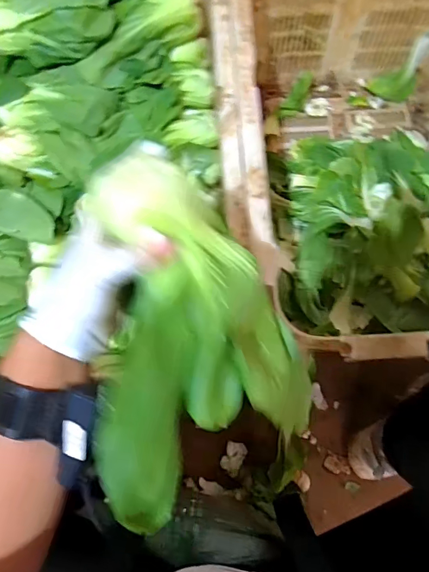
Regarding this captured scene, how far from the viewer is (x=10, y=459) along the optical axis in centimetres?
29.3

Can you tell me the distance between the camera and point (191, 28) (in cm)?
60.1

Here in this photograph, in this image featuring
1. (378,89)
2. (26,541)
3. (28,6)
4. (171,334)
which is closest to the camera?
(171,334)

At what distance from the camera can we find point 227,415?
27.4cm

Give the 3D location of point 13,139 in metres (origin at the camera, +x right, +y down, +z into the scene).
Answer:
(-0.282, -0.205, 0.591)

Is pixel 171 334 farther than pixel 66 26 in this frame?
No

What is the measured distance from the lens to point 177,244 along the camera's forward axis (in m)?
0.273

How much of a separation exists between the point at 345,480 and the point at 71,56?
78.0 cm

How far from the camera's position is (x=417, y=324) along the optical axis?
0.709 metres

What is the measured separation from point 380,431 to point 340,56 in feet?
2.364

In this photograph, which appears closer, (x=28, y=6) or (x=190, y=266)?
(x=190, y=266)

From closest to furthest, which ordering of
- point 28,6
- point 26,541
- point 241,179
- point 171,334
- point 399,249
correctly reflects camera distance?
point 171,334
point 26,541
point 241,179
point 28,6
point 399,249

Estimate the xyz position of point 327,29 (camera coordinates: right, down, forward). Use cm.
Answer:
(21.5, -48.8, 80.2)

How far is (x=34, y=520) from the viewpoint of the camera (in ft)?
0.984

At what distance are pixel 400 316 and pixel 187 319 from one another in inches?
21.57

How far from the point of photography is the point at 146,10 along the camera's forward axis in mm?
567

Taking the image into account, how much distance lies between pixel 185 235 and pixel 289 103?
71.5cm

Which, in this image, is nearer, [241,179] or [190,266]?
[190,266]

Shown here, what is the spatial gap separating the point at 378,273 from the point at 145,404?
53.7cm

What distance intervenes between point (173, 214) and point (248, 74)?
31.3 centimetres

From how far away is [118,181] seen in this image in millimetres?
279

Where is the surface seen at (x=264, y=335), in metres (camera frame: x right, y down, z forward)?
(0.037, 0.037, 0.313)

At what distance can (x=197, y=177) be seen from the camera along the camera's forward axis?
0.602 m
